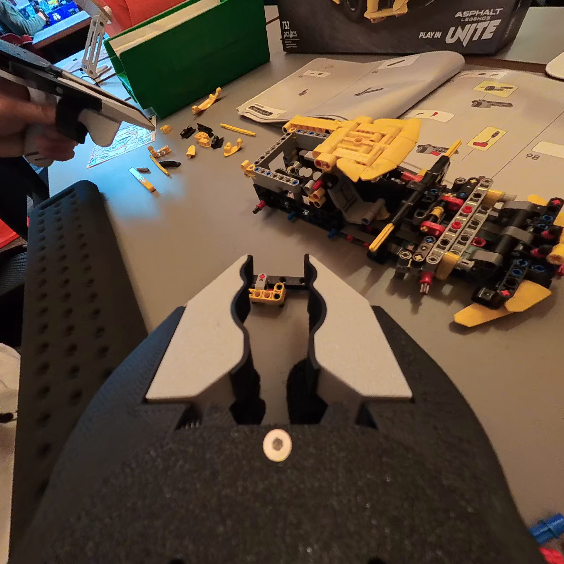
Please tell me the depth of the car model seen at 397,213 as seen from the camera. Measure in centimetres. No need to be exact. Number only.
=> 16
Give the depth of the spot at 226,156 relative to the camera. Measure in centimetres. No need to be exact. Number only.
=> 33
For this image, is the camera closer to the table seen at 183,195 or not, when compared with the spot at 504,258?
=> No.
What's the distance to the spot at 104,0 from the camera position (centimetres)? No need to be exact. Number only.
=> 68
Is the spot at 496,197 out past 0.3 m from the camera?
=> No.
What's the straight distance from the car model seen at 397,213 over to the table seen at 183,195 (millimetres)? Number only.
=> 262
